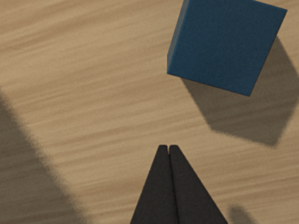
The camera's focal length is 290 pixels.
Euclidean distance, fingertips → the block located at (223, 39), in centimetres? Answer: Approx. 5.5 cm
